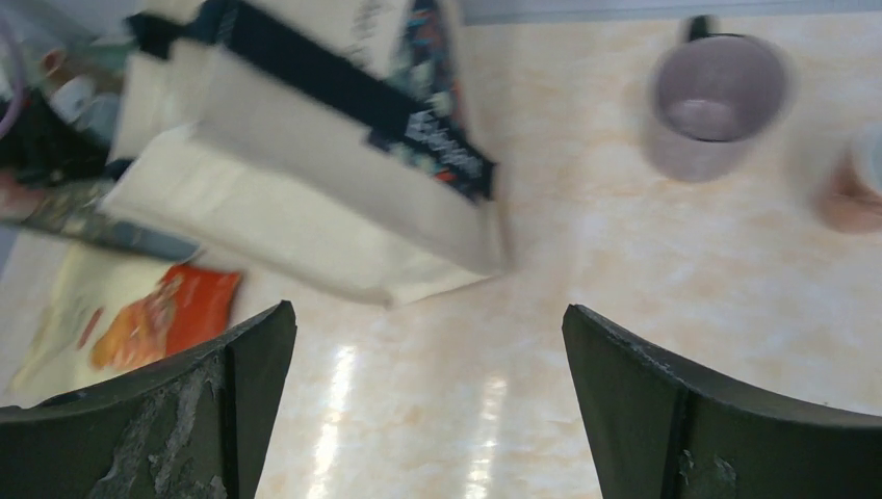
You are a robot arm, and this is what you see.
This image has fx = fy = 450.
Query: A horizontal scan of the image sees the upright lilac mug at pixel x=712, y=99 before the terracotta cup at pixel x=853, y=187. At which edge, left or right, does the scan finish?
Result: Right.
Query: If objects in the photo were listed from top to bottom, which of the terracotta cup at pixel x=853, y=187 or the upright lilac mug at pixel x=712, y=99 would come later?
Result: The terracotta cup.
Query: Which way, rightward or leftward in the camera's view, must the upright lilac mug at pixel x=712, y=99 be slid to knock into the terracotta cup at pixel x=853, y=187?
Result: Rightward.
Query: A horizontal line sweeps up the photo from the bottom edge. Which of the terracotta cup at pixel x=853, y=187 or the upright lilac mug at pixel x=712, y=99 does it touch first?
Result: The terracotta cup.
